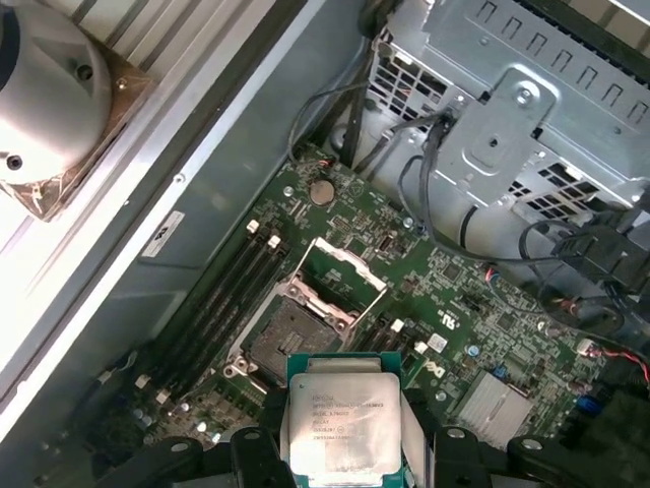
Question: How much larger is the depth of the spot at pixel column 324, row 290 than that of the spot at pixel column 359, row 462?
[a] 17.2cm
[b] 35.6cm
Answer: [a]

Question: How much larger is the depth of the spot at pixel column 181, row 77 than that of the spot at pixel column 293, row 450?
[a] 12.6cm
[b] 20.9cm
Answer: [b]

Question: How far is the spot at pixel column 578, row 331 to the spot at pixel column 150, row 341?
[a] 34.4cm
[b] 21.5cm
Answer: [a]

